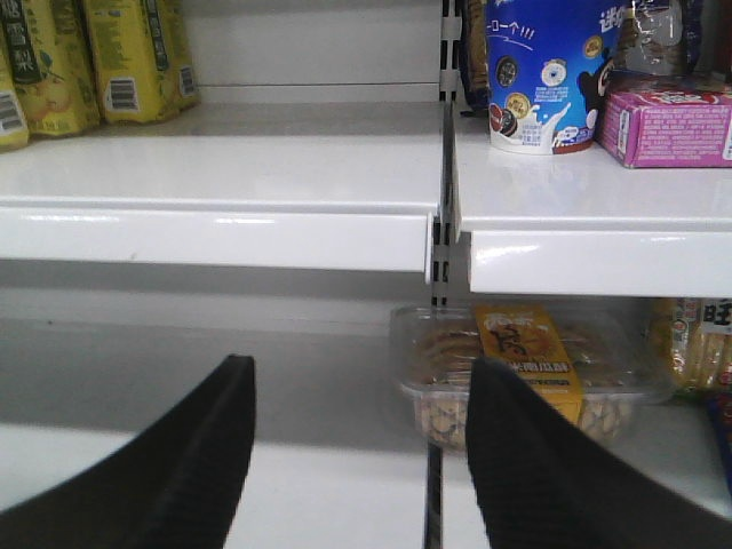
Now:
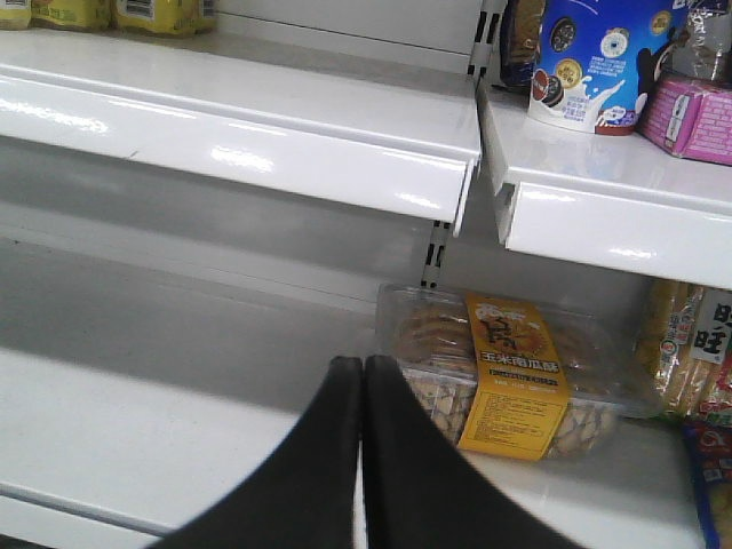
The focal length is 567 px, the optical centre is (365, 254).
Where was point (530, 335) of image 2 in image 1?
[539, 338]
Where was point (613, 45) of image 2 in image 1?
[553, 74]
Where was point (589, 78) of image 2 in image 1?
[537, 106]
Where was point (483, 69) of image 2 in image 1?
[453, 93]
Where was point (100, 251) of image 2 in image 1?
[128, 318]
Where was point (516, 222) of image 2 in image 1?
[474, 268]
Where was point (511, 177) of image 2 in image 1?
[466, 226]
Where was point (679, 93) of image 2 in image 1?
[622, 107]
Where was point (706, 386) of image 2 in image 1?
[723, 357]
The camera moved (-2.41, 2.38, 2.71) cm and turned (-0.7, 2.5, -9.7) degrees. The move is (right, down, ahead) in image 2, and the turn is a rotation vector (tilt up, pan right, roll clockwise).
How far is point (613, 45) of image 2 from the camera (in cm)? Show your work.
Match in image 1: (553, 74)
Lens distortion: small
Corrected for the turn = (553, 74) rotated by (0.7, -2.5, 9.7) degrees = (554, 101)
Parallax in x = 554 - 613 = -59 px
Pixels from centre = 554 - 365 = 189 px
Depth = (focal length × move right - pixels from centre × move ahead) / parallax = (567 × (-2.41) - 189 × 2.71) / (-59) = (-1366.47 - 512.19) / (-59) = -1878.66 / (-59) = 31.8 cm
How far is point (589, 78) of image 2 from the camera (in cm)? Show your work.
Match in image 1: (537, 106)
Lens distortion: small
Corrected for the turn = (537, 106) rotated by (0.7, -2.5, 9.7) degrees = (534, 129)
Parallax in x = 534 - 589 = -55 px
Pixels from centre = 534 - 365 = 169 px
Depth = (focal length × move right - pixels from centre × move ahead) / parallax = (567 × (-2.41) - 169 × 2.71) / (-55) = (-1366.47 - 457.99) / (-55) = -1824.46 / (-55) = 33.2 cm
